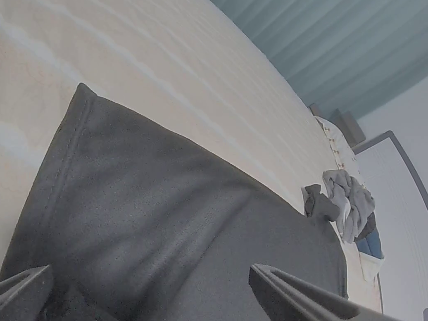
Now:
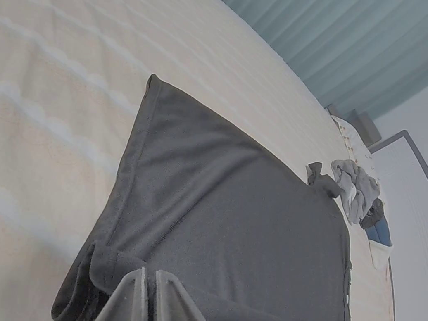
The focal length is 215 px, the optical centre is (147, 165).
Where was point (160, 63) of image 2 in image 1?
[103, 62]
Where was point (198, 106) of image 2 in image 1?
[159, 134]
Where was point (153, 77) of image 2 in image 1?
[80, 88]
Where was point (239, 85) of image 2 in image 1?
[222, 90]
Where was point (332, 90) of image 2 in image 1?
[316, 89]
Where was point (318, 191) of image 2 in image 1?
[316, 220]
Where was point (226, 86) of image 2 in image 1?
[205, 92]
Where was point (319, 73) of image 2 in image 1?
[304, 71]
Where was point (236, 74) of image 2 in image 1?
[218, 75]
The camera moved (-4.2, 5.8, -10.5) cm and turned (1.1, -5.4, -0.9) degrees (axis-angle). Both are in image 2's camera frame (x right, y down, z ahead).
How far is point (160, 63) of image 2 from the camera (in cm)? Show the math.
In image 1: (103, 62)
Lens distortion: too large to triangulate
Depth by eye ≈ 30.1 cm
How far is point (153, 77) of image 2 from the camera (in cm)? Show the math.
In image 1: (80, 88)
Lens distortion: too large to triangulate
Depth by eye ≈ 26.5 cm
